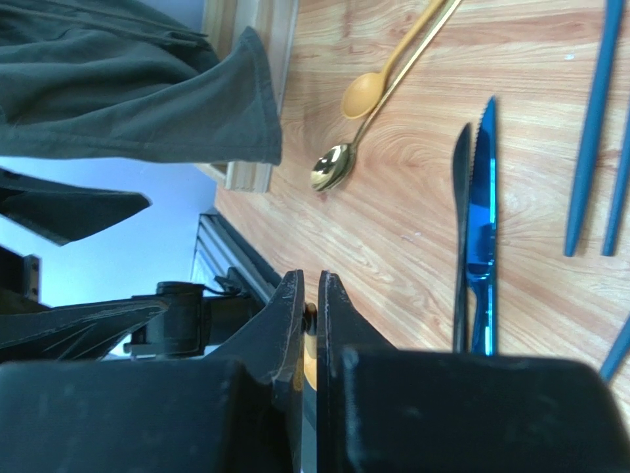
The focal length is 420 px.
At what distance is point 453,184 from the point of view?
0.943 ft

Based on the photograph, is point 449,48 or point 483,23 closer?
point 483,23

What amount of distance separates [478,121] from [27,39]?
1.504 feet

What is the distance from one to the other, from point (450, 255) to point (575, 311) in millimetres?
87

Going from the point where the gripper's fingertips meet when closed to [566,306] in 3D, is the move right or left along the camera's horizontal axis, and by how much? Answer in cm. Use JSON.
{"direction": "right", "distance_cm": 13.4}

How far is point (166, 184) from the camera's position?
2.506 ft

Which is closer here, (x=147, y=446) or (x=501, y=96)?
(x=147, y=446)

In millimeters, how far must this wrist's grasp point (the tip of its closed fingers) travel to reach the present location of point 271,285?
417

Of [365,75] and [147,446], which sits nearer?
[147,446]

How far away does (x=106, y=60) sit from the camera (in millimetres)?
410

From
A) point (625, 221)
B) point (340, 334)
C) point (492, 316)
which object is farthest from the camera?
point (492, 316)

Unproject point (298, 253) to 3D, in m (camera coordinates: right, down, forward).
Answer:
(-0.018, 0.019, 0.473)

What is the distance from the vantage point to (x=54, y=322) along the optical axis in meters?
0.22

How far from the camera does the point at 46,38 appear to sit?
0.45m

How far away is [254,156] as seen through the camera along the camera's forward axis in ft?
1.37

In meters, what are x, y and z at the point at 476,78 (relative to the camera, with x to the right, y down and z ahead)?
(0.106, -0.103, 0.276)

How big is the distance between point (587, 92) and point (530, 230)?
0.250 ft

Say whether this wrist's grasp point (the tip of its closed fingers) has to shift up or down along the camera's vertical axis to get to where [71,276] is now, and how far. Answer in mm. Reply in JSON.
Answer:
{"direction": "down", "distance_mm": 55}

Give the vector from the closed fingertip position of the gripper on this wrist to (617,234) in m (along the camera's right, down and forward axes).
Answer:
(0.146, -0.018, 0.052)

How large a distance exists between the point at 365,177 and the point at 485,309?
0.16m

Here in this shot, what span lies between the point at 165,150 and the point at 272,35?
0.701ft

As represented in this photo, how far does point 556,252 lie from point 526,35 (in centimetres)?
12.8

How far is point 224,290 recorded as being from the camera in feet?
2.05

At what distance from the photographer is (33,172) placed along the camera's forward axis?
2.137ft

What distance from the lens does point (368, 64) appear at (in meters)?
0.38

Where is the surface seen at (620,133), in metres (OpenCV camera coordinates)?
(0.146, -0.049, 0.202)

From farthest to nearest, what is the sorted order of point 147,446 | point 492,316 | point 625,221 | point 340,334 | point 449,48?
point 449,48 > point 492,316 > point 625,221 > point 340,334 > point 147,446
